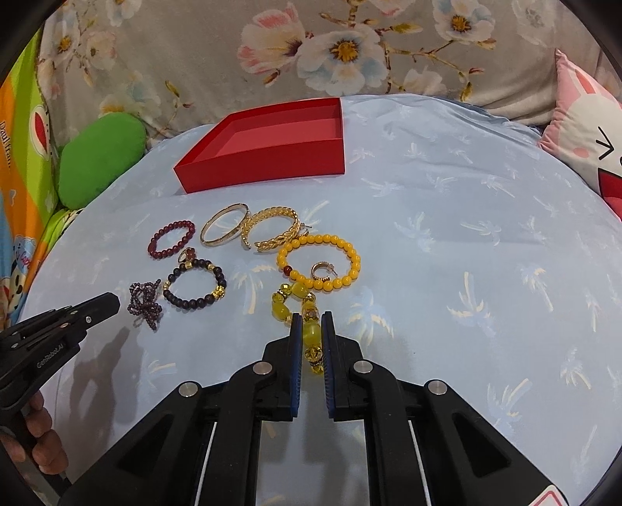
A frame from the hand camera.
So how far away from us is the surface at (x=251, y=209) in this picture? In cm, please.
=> Around 25.8 cm.
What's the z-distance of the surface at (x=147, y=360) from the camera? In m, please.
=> Around 0.156 m.
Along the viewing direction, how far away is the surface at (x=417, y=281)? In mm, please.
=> Around 173 mm.
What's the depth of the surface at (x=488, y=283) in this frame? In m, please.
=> Around 0.160 m.
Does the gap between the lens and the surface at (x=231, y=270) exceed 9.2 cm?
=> Yes.
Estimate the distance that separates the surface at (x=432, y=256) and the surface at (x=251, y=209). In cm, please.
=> Around 19.1 cm.
